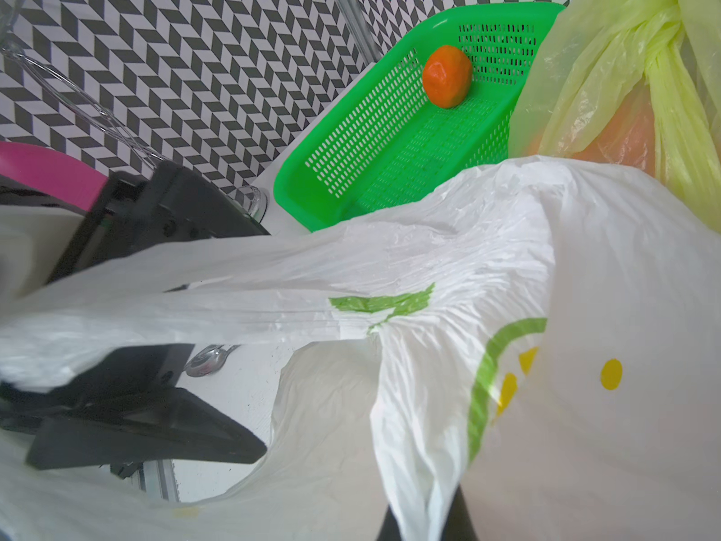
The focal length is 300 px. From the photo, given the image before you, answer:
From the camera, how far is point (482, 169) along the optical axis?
0.492ft

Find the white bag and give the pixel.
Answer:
[585, 290]

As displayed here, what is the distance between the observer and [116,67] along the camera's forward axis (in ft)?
1.906

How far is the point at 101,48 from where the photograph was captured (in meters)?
0.564

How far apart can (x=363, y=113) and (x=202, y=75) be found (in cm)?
34.7

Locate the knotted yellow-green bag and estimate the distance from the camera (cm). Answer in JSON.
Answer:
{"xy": [711, 122], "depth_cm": 14.3}

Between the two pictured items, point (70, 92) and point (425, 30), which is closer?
point (425, 30)

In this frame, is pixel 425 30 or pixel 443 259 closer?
pixel 443 259

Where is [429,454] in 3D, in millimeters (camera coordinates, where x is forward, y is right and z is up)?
(74, 18, -44)

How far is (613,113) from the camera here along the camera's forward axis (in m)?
0.192

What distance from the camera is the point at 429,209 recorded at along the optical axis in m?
0.157

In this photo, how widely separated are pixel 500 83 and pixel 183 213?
0.504 metres

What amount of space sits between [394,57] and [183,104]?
41.4cm

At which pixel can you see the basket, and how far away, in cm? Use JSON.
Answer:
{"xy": [374, 154], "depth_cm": 53.2}

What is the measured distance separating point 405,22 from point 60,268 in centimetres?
68.7

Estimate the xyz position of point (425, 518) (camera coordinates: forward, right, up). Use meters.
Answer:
(0.061, 0.014, -0.049)

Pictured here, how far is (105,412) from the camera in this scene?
147 millimetres

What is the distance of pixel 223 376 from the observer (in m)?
0.458

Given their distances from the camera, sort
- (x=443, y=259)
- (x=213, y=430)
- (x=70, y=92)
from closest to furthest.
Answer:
(x=443, y=259)
(x=213, y=430)
(x=70, y=92)

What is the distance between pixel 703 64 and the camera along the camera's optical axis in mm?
139
